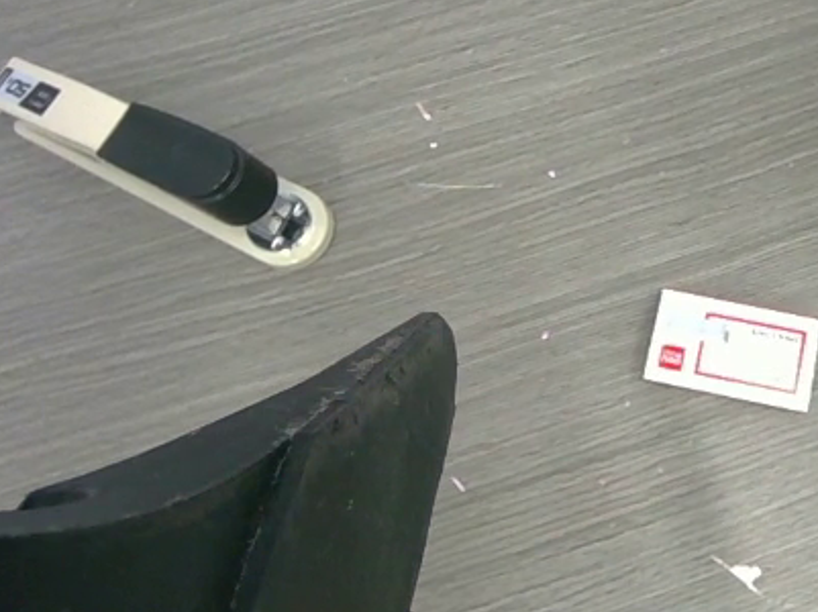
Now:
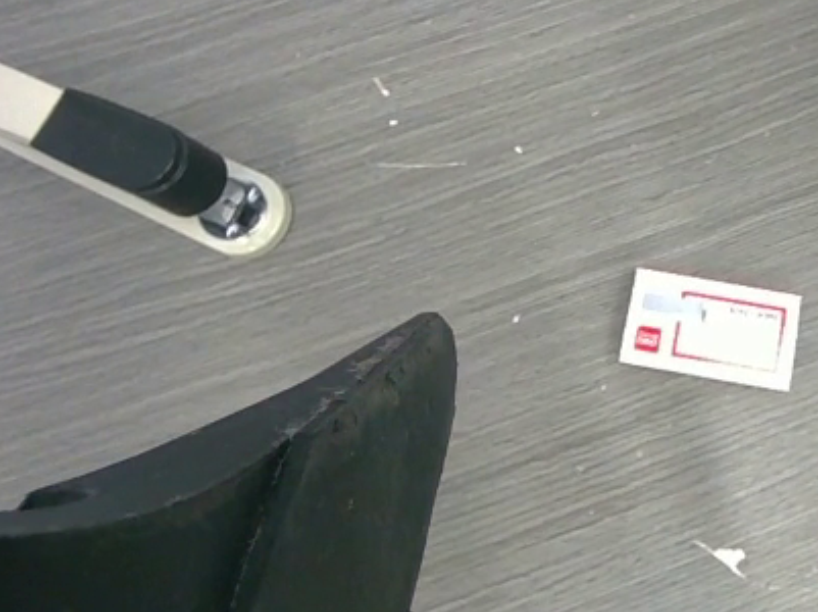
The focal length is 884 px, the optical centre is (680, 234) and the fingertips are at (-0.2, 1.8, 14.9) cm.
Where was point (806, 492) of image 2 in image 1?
out of view
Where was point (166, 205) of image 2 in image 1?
[219, 214]
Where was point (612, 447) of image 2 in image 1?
[634, 462]
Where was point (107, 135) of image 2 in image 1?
[168, 146]
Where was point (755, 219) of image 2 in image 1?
[778, 246]
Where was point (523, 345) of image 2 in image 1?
[550, 361]
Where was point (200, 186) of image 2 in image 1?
[252, 198]
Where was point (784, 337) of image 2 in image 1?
[803, 360]
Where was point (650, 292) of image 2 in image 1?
[675, 313]
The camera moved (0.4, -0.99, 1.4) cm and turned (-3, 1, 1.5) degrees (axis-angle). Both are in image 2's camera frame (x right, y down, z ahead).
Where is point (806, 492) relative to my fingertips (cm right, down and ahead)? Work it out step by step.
Match in image 1: out of view, so can't triangulate
Estimated depth ≈ 35.1 cm
Right of the camera = (x − centre x) × depth / focal length = (806 − 680) × 35.1 / 884 = 5.0 cm
Down from the camera = (y − centre y) × depth / focal length = (492 − 234) × 35.1 / 884 = 10.2 cm
Offset = (right, down, depth) − fingertips = (5.0, 10.2, 35.1) − (-0.2, 1.8, 14.9) = (5.2, 8.4, 20.2) cm
Would closing now pinch that exact spot? no
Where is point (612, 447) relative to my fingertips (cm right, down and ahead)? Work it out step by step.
Match in image 1: (634, 462)
Lens distortion: small
With the camera's turn undone = (634, 462) rotated by (3, -1, -1.5) degrees = (624, 415)
Parallax in y = 415 − 447 = -32 px
Pixels from centre = 415 − 234 = 181 px
Depth = (focal length × move down − pixels from centre × move ahead) / parallax = (884 × (-0.99) − 181 × 1.4) / (-32) = (-875.16 − 253.4) / (-32) = -1128.56 / (-32) = 35.3 cm
Right of the camera = (x − centre x) × depth / focal length = (612 − 680) × 35.3 / 884 = -2.7 cm
Down from the camera = (y − centre y) × depth / focal length = (447 − 234) × 35.3 / 884 = 8.5 cm
Offset = (right, down, depth) − fingertips = (-2.7, 8.5, 35.3) − (-0.2, 1.8, 14.9) = (-2.5, 6.7, 20.4) cm
Would closing now pinch that exact spot? no
